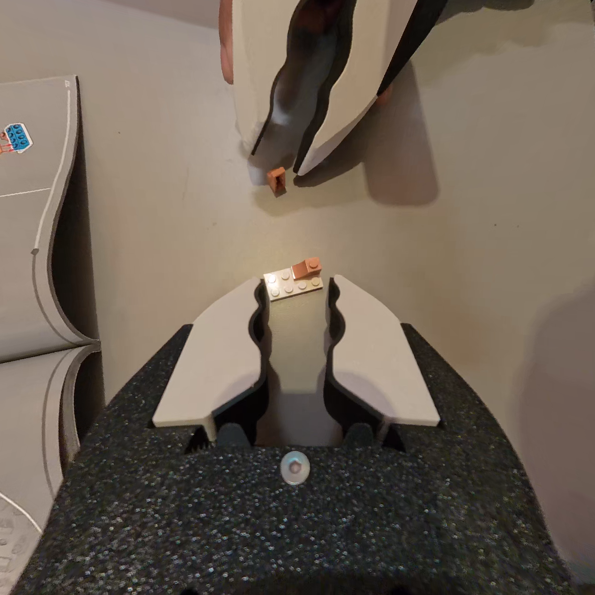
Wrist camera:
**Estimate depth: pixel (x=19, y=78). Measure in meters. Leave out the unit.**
0.163

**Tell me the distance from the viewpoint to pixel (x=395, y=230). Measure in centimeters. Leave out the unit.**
15.8

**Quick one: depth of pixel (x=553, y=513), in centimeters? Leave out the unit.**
13.3

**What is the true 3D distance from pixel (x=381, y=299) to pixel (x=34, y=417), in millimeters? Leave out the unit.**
174

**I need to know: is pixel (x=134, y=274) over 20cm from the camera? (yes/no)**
no

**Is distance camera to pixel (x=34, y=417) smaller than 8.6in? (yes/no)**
yes

